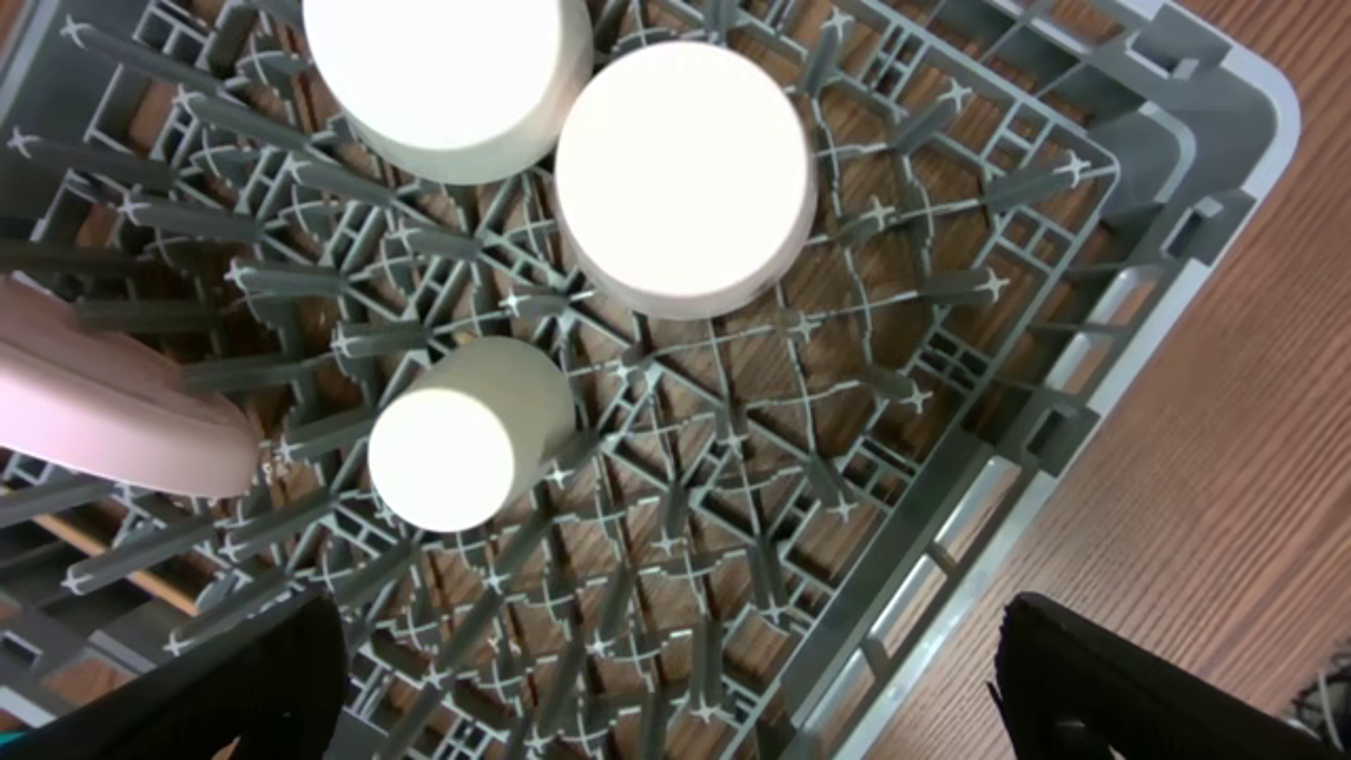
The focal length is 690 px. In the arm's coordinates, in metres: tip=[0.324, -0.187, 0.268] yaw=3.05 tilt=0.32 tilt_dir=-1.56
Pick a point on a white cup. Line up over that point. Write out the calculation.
White cup: pixel (471, 431)
Going straight down, the gripper lands at: (689, 390)
Offset right in the picture ≈ -0.081 m
Offset up in the picture ≈ -0.003 m
Picture right, in the arm's axes = (cos(yaw), sin(yaw)) = (cos(3.05), sin(3.05)) = (-0.996, 0.091)
Picture up, in the arm's axes = (-sin(yaw), cos(yaw)) = (-0.091, -0.996)
Move = offset right × picture right + offset up × picture up = -0.081 × (-0.996, 0.091) + (-0.003) × (-0.091, -0.996) = (0.081, -0.004) m
Goal = tip + move = (0.324, -0.187) + (0.081, -0.004) = (0.405, -0.191) m
Distance to move = √(0.081² + (-0.004)²) = 0.081 m
Lined up before moving (within 0.02 m)? 0.081 ≥ 0.02, so no
